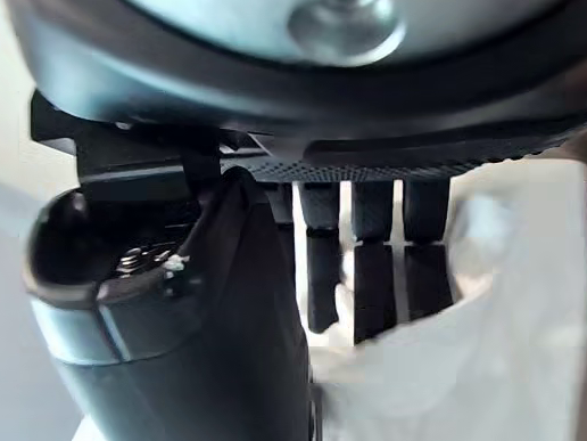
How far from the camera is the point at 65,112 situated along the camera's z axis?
0.214ft

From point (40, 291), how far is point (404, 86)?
5.9 cm

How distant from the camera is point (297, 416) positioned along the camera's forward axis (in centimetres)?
7.7

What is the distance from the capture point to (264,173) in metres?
0.09

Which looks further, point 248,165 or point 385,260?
point 385,260

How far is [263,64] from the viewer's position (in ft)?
0.16

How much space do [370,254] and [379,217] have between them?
18mm

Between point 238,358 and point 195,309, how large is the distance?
0.01m

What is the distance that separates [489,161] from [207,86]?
60 mm

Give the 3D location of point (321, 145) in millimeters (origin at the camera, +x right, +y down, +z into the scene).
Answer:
(5, -14, 65)

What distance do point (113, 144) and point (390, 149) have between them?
0.05 m

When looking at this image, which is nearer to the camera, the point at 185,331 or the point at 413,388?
the point at 185,331

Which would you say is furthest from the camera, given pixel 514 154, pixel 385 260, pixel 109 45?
pixel 385 260

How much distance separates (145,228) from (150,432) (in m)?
0.03

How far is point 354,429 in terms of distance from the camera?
165 mm

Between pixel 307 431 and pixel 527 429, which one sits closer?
pixel 307 431

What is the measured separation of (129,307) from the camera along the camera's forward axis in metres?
0.05

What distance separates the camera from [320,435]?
137 mm

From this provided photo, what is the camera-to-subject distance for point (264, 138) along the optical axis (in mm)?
61

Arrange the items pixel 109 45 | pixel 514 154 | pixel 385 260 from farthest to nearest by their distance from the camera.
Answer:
1. pixel 385 260
2. pixel 514 154
3. pixel 109 45

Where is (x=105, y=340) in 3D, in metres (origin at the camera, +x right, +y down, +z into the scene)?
(-0.026, 0.017, 0.049)

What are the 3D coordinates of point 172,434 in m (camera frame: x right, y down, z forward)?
(-0.020, 0.036, 0.058)

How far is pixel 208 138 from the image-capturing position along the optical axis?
64 mm
